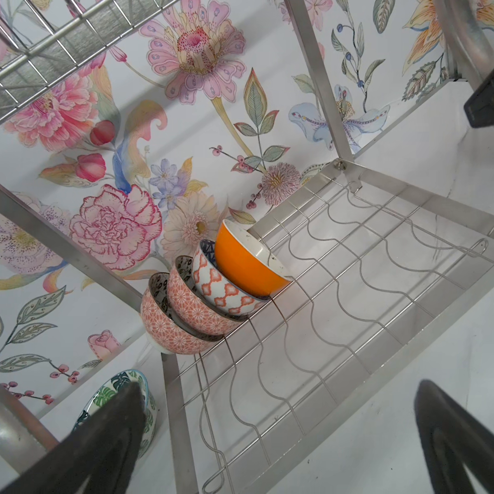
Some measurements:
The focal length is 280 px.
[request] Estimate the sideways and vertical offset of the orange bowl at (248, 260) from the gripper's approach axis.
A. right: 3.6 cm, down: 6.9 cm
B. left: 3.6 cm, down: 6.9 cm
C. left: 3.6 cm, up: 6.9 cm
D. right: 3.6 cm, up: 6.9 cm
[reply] B
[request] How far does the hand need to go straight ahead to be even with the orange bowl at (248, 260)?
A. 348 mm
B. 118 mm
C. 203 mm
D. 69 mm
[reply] C
